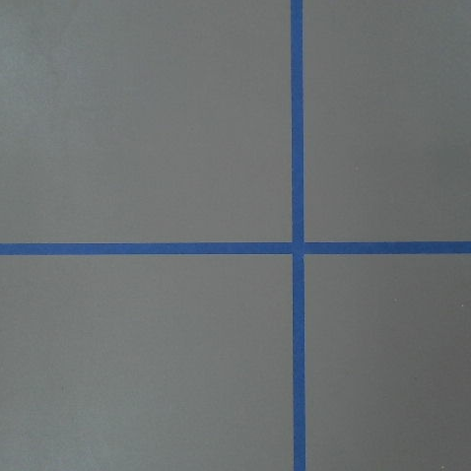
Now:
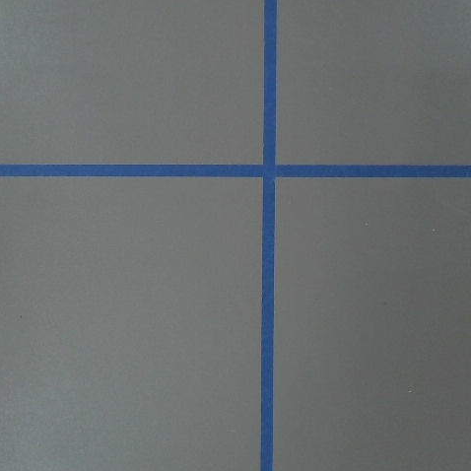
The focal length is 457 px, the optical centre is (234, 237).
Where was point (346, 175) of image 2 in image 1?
[374, 252]
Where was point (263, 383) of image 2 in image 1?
[296, 456]
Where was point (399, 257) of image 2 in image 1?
[429, 332]
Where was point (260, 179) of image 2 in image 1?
[289, 256]
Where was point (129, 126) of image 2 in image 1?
[163, 207]
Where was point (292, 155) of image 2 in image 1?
[320, 232]
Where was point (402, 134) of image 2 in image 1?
[429, 211]
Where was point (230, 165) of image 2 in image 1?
[260, 243]
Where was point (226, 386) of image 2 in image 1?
[259, 459]
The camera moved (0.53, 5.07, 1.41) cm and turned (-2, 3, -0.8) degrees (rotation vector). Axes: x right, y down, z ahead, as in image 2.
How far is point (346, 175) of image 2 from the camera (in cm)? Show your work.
Same point in image 1: (374, 252)
Lens distortion: small
Corrected for the turn = (374, 252) rotated by (2, -3, 0.8) degrees = (348, 238)
Parallax in y = 238 - 175 = 63 px
Pixels from centre = 238 - 237 = 1 px
Depth = (focal length * move down - pixels from centre * move ahead) / parallax = (457 * 5.07 - 1 * 1.41) / 63 = (2316.99 - 1.41) / 63 = 2315.58 / 63 = 36.8 cm
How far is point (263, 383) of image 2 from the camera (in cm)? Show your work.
Same point in image 1: (296, 456)
Lens distortion: small
Corrected for the turn = (296, 456) rotated by (2, -3, 0.8) degrees = (268, 436)
Parallax in y = 436 - 383 = 53 px
Pixels from centre = 436 - 237 = 199 px
Depth = (focal length * move down - pixels from centre * move ahead) / parallax = (457 * 5.07 - 199 * 1.41) / 53 = (2316.99 - 280.59) / 53 = 2036.4 / 53 = 38.4 cm
